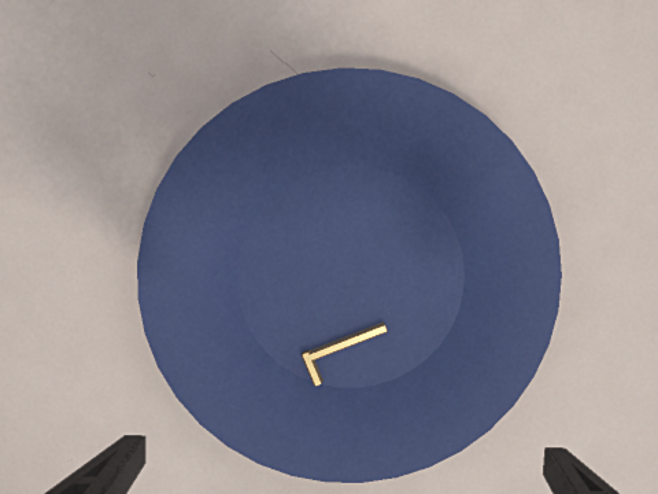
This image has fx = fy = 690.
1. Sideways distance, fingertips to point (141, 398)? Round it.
Left 0.08 metres
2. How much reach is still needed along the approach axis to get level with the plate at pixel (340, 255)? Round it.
Approx. 0.09 metres
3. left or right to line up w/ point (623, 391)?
Right
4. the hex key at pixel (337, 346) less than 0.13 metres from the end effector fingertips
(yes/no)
Yes
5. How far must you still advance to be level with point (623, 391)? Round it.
Approx. 0.10 metres
